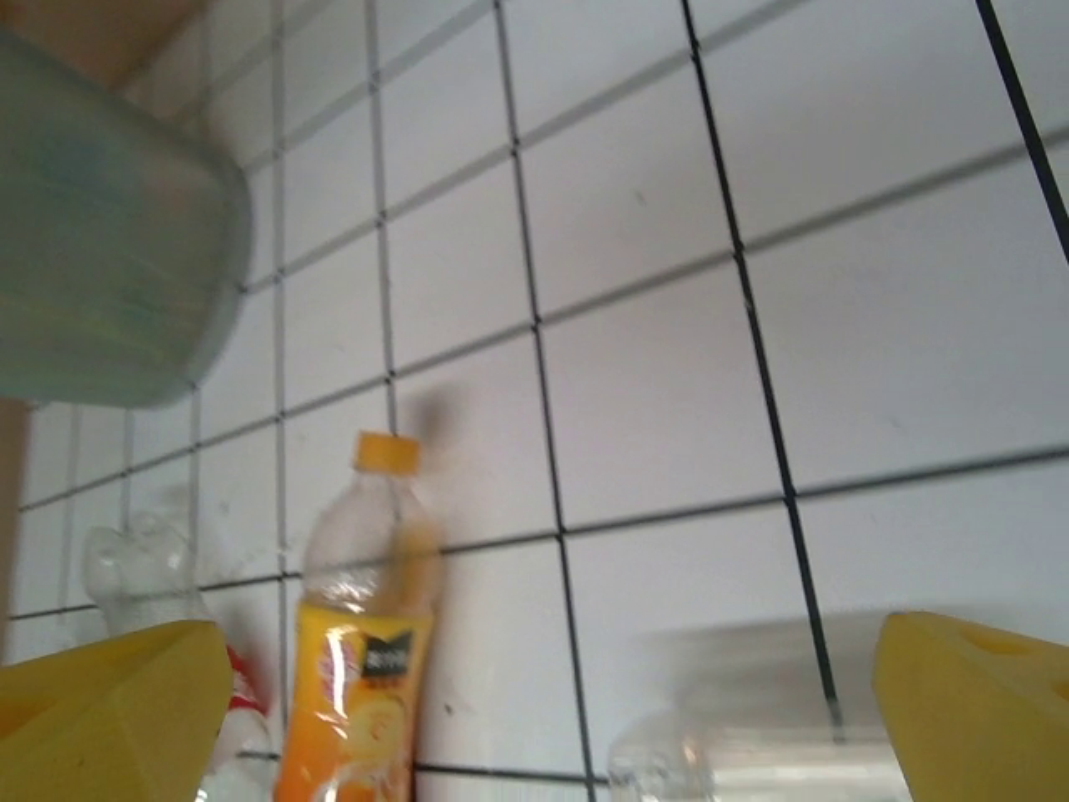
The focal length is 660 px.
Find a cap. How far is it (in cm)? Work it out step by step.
Position in the image: (391, 455)
Endpoints: (356, 450), (417, 457)
Size in pixels = sqrt((417 - 356)^2 + (457 - 450)^2) = 61 px
Real size ≈ 2.9 cm
Depth = focal length * real size / size in pixels = 660 * 2.9 / 61 = 31.4 cm
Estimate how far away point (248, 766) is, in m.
0.386
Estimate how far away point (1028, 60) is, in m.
0.220
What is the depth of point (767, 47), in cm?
27.4
